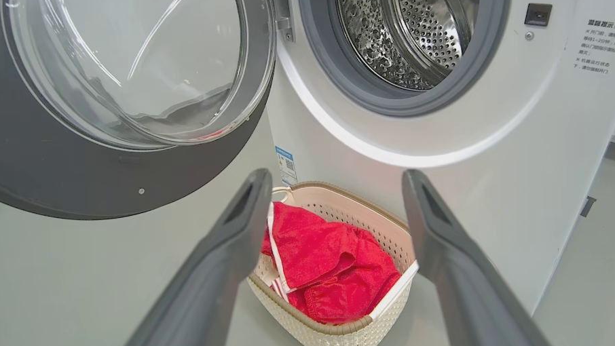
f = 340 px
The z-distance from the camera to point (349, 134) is 57.9 centimeters.
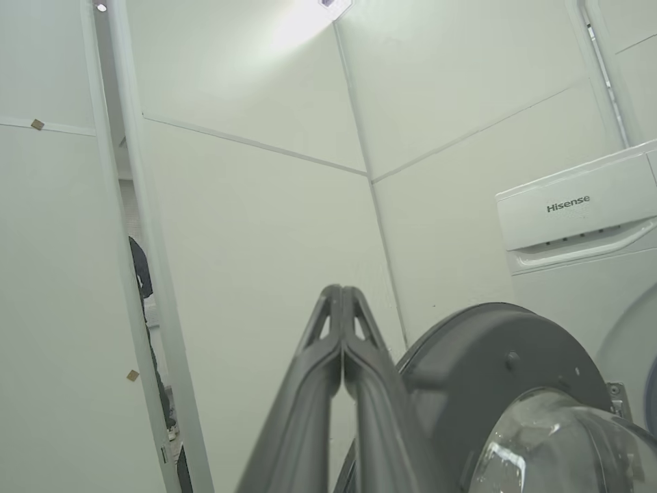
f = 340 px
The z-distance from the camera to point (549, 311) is 44.5 centimeters.
